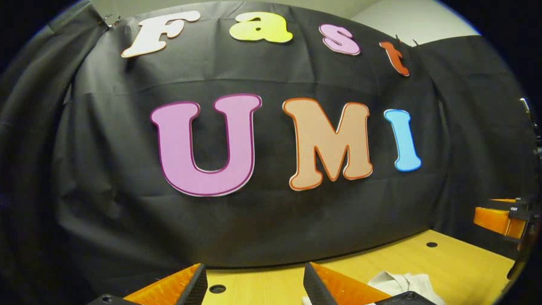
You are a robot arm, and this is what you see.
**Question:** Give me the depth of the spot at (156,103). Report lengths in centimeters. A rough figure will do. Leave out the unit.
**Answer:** 48

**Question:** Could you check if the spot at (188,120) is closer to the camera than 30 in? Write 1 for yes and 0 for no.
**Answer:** 1

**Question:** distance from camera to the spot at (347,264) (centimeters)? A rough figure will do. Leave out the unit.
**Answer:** 51

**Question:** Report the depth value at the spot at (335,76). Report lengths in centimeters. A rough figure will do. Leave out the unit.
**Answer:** 65

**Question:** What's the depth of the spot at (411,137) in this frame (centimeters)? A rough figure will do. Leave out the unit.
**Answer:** 68

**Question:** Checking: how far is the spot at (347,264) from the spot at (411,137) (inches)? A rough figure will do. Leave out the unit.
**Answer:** 25

